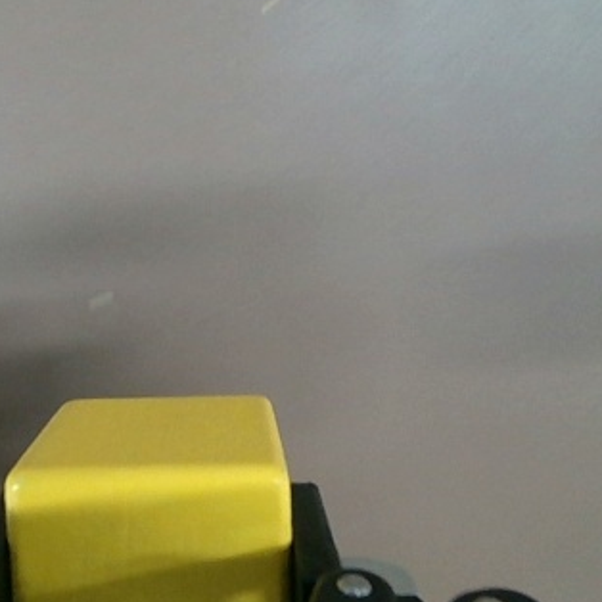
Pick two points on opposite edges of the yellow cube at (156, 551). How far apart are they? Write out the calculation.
Actual size ≈ 4.7 cm
Opposite edges: (12, 551), (286, 551)
Apparent size = 286 - 12 = 274 px
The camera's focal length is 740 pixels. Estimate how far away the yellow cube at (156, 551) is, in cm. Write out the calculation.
Distance from the camera = focal length · actual size / apparent size = 740 · 4.7 / 274 = 12.7 cm
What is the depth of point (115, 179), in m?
0.333
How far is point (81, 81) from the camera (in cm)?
32.7
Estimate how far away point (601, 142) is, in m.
0.311
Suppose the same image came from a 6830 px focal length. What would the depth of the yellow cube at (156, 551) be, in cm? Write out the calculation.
Distance from the camera = focal length · actual size / apparent size = 6830 · 4.7 / 274 = 117.2 cm
